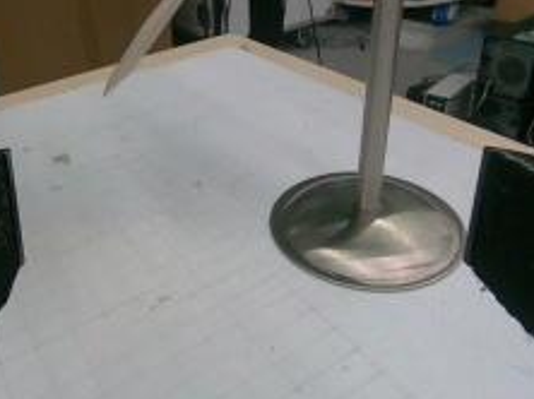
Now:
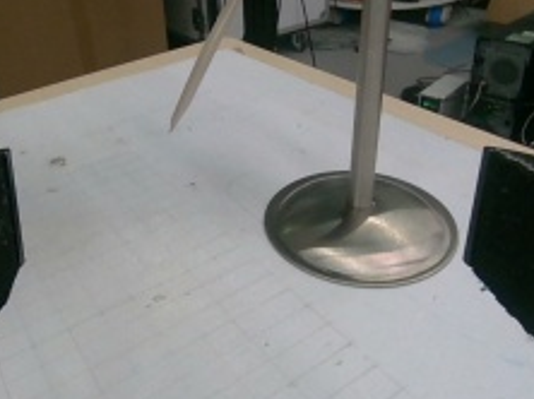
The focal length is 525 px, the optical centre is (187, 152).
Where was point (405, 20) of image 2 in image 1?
[411, 18]
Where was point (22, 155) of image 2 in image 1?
[25, 152]
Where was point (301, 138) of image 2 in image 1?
[308, 137]
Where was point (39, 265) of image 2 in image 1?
[41, 265]
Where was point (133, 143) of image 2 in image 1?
[138, 140]
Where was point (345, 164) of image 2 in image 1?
[352, 165]
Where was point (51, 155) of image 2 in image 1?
[55, 152]
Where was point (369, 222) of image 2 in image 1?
[376, 224]
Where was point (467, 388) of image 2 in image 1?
[476, 396]
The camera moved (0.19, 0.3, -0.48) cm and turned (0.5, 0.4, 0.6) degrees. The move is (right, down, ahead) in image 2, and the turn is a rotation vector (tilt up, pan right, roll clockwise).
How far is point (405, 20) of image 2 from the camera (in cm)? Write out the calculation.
Same point in image 1: (411, 18)
Lens distortion: small
Corrected for the turn = (411, 18) rotated by (-0.5, -0.4, -0.6) degrees = (405, 21)
Shift in y = 21 - 20 = 1 px, too small to triangulate
Depth by eye ≈ 310.7 cm
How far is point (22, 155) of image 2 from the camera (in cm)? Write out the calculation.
Same point in image 1: (25, 152)
Lens distortion: small
Corrected for the turn = (25, 152) rotated by (-0.5, -0.4, -0.6) degrees = (21, 158)
Shift in y = 158 - 155 = 3 px, too small to triangulate
Depth by eye ≈ 57.6 cm
